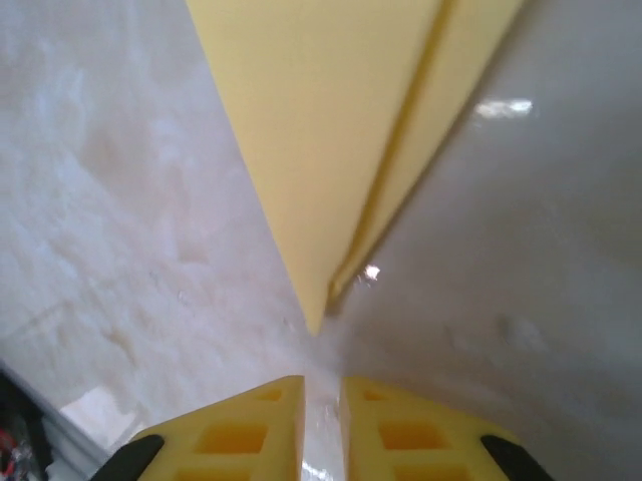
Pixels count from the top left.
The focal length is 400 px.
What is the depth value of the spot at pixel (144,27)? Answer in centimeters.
Approx. 10.3 cm
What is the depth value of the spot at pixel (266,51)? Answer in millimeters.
Approx. 80 mm
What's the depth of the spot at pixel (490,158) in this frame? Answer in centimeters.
Approx. 6.5 cm
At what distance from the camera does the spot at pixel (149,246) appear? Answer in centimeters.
Approx. 13.1 cm
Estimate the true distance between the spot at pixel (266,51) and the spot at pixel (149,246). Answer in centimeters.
Approx. 7.9 cm
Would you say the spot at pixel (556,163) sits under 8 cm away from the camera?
Yes
